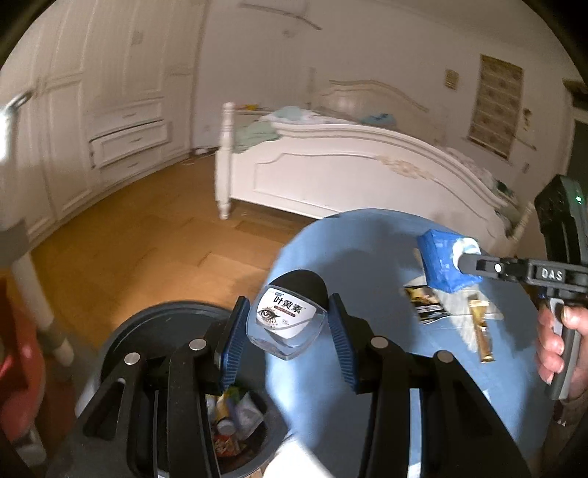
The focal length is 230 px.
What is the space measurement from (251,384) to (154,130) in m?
2.24

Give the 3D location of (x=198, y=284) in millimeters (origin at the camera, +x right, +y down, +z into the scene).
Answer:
(-394, 170, 935)

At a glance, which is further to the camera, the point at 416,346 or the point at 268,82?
the point at 268,82

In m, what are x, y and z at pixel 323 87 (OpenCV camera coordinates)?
(0.474, -2.127, 2.485)

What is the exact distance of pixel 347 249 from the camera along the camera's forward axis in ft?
1.07

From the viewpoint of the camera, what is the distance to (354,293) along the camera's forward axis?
10.00 inches

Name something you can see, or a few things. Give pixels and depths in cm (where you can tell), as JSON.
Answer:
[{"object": "dark grey trash bin", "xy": [154, 331], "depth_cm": 31.1}, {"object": "black-gold wrapper", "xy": [424, 303], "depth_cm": 25.7}, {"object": "white bed", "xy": [349, 165], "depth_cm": 104.6}, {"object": "blue round table", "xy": [349, 257], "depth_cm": 31.0}, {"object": "white post", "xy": [33, 290]}, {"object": "white eye label", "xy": [284, 320], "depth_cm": 10.8}]

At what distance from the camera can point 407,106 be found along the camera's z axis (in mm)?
2297

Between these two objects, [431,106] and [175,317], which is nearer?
[175,317]

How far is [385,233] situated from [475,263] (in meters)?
0.23

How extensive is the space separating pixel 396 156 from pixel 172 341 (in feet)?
3.69

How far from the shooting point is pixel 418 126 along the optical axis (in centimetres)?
238.7

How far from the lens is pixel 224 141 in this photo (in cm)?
110.8

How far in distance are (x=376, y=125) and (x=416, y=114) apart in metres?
0.73

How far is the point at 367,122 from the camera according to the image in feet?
7.79

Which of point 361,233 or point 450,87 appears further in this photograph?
point 450,87

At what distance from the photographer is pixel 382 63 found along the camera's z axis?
2088 mm

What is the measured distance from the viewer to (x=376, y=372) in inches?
2.45
